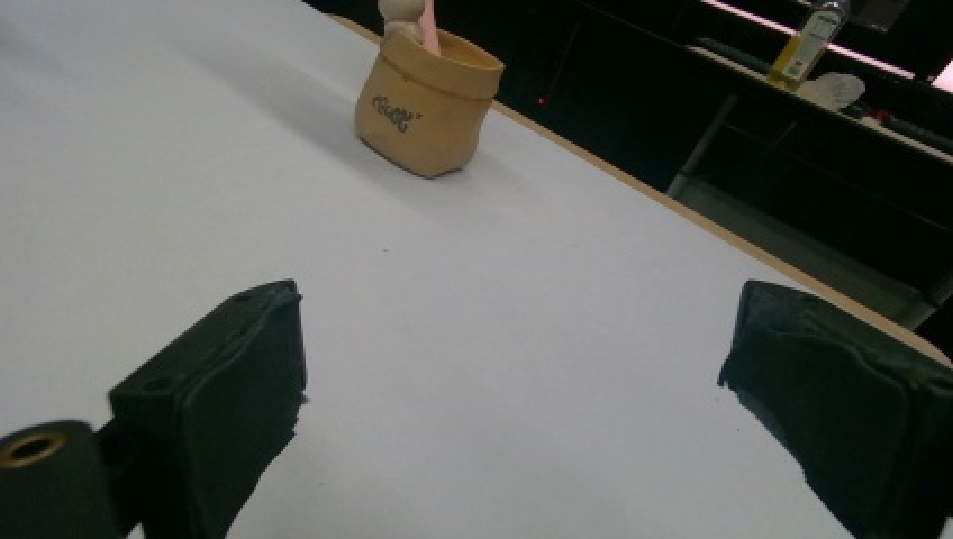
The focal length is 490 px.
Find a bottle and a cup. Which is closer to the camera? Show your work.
Bottle: at (805, 43), depth ≈ 106.1 cm
Cup: at (430, 113), depth ≈ 29.6 cm
Depths: 29.6 < 106.1
Closer: cup
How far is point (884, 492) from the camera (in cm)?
6.2
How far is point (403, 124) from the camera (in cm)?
30.4
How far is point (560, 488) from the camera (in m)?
0.17
